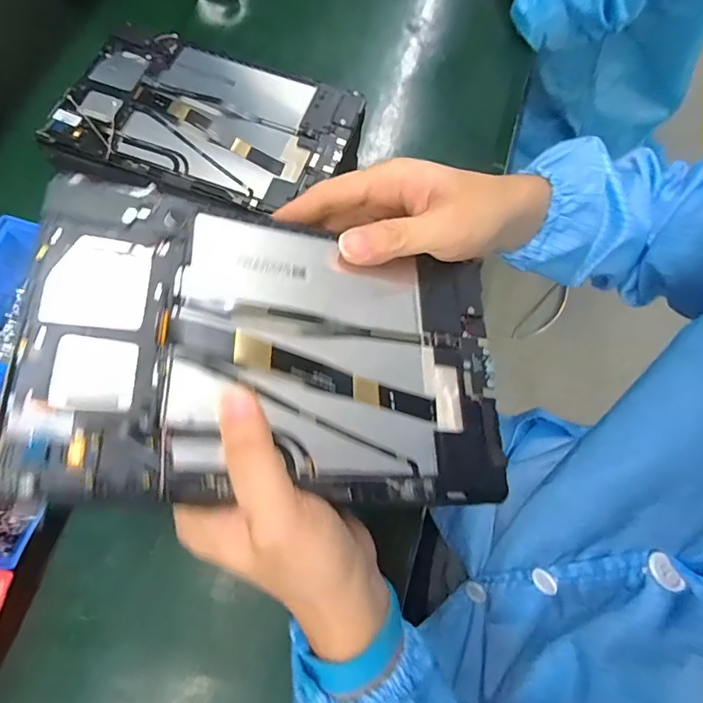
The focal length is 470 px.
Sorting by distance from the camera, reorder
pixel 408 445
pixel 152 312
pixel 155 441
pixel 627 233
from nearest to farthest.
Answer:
pixel 155 441, pixel 152 312, pixel 408 445, pixel 627 233

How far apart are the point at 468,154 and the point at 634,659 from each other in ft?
1.577

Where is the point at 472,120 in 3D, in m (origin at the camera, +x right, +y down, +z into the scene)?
(0.139, -0.267, 0.561)

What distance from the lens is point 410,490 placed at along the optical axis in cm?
23.6

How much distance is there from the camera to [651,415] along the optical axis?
311 millimetres

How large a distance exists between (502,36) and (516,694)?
2.307 ft

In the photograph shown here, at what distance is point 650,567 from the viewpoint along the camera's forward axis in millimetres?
269

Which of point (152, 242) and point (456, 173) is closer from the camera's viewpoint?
point (152, 242)

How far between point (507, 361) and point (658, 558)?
105.2 cm

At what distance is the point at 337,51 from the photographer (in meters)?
0.559

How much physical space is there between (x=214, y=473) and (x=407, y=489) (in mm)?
95

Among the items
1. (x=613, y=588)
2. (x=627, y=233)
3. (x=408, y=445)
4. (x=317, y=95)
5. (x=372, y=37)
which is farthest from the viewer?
(x=372, y=37)

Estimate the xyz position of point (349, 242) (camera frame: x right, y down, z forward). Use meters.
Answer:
(-0.002, -0.060, 0.265)

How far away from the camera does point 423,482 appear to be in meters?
0.242

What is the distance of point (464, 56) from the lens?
587 mm

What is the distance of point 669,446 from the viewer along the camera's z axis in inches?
11.45

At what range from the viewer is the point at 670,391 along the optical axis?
0.991 feet

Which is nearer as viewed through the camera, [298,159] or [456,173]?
[456,173]

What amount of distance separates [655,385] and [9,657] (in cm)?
47.9

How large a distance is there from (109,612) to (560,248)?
0.433 m

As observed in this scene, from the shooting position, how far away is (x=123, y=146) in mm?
384

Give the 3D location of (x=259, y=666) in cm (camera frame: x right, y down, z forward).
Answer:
(-7.0, 23.8, 35.0)
